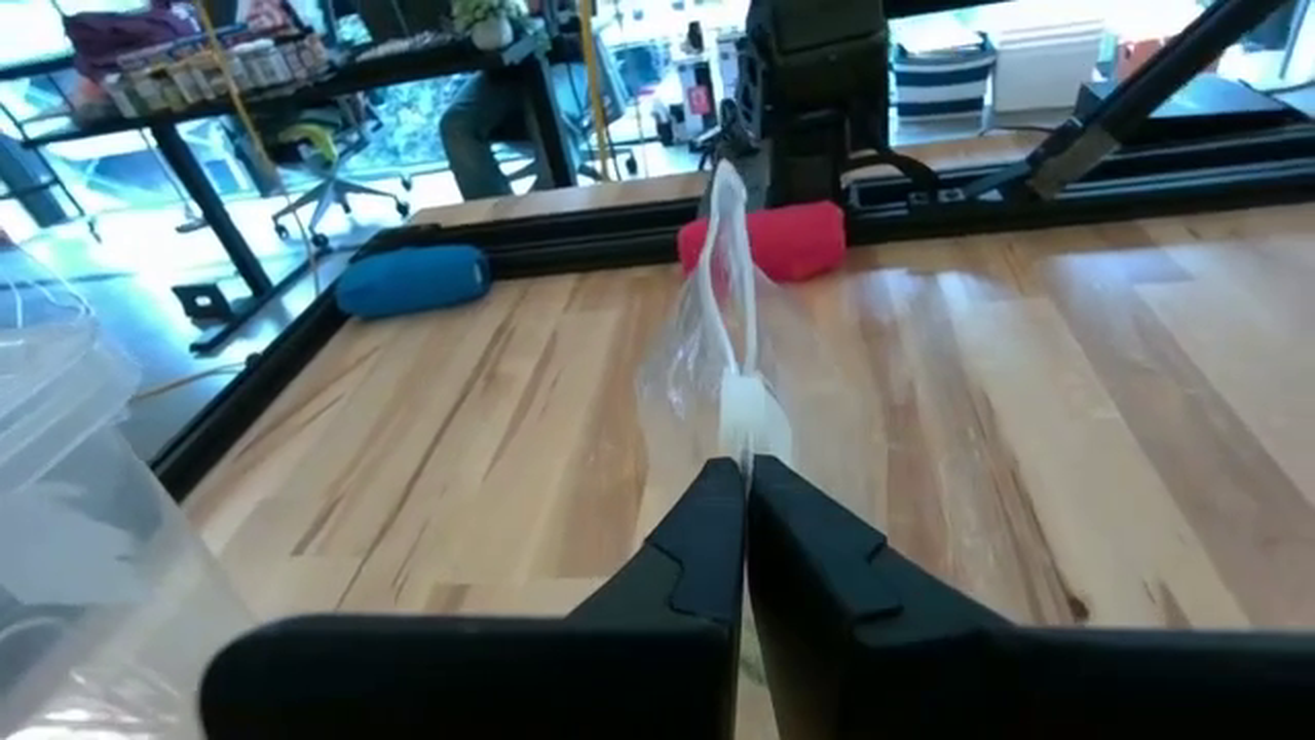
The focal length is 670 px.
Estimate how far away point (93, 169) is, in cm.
358.6
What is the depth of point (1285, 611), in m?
0.221
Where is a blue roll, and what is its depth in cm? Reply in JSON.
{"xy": [422, 278], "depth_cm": 50.3}
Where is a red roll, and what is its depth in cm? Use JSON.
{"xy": [796, 233], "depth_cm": 43.6}
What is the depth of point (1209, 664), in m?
0.033
